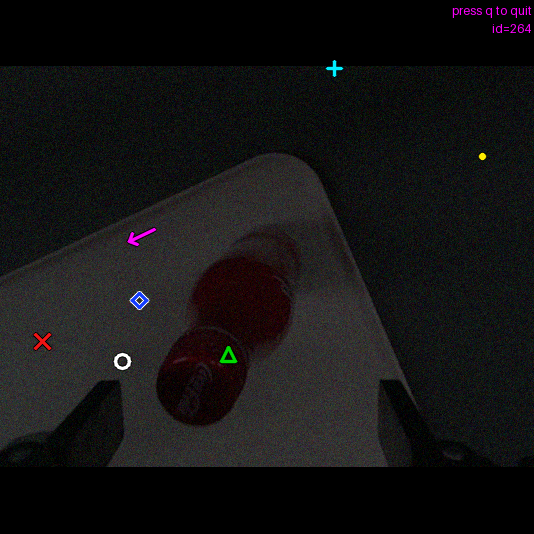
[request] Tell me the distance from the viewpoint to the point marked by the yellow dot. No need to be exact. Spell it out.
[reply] Eleven inches.
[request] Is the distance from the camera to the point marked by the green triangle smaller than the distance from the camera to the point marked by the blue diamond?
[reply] Yep.
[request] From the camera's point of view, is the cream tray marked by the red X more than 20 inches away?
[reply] Nope.
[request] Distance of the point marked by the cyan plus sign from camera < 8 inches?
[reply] Nope.
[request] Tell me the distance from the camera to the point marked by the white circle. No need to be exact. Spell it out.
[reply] Thirteen inches.
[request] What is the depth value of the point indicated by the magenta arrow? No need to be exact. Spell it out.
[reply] Thirteen inches.
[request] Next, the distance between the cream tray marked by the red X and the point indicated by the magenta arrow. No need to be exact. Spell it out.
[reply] Four inches.
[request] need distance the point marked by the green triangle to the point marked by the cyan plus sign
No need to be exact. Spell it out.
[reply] Eight inches.
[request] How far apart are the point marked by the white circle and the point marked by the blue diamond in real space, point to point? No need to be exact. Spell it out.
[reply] Two inches.
